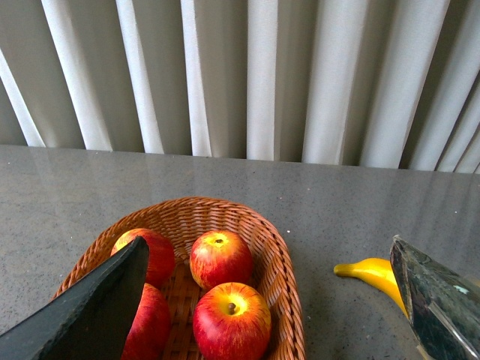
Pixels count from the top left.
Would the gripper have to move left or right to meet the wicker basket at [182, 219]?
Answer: Left.
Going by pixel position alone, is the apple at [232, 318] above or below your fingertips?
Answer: Below.
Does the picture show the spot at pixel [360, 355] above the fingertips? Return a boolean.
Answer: False.
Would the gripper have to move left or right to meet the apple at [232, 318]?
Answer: Left.
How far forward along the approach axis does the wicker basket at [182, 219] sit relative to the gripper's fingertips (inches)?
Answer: 10.5 in.
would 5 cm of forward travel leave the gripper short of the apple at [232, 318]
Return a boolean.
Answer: True
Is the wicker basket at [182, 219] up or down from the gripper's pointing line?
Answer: Down.
